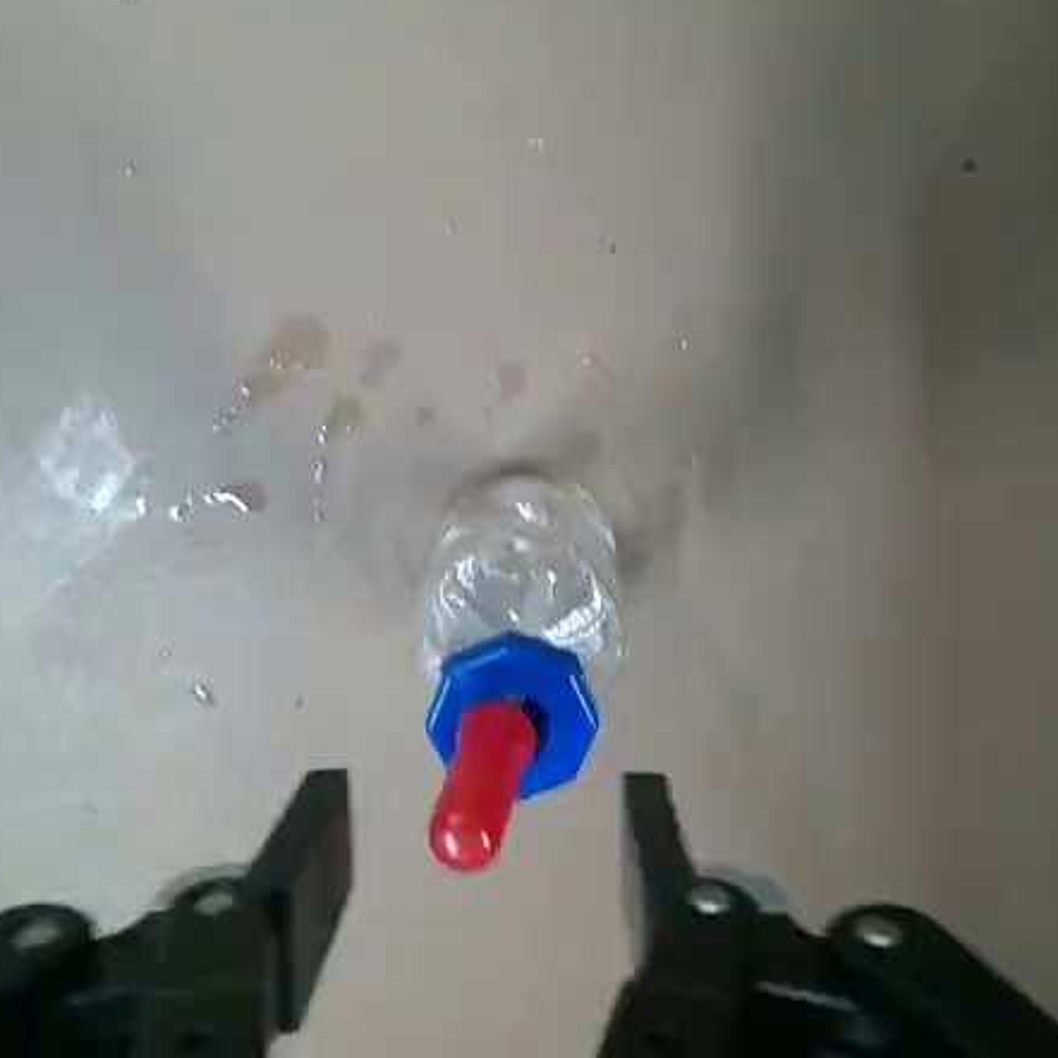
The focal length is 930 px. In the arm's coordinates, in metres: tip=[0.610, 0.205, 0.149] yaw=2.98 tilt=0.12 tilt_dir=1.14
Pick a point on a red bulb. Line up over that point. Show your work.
Red bulb: pixel (472, 788)
Spot straight below the gripper: (495, 780)
Gap right in the picture ≈ -0.004 m
Gap up in the picture ≈ -0.002 m
Picture right, in the arm's axes = (cos(yaw), sin(yaw)) = (cos(2.98), sin(2.98)) = (-0.987, 0.161)
Picture up, in the arm's axes = (-sin(yaw), cos(yaw)) = (-0.161, -0.987)
Move = gap right × picture right + gap up × picture up = -0.004 × (-0.987, 0.161) + (-0.002) × (-0.161, -0.987) = (0.004, 0.001) m
Goal = tip + move = (0.610, 0.205) + (0.004, 0.001) = (0.614, 0.206) m
Distance to move = √(0.004² + 0.001²) = 0.004 m
Lined up already (within 0.02 m)? 0.004 < 0.02, so yes
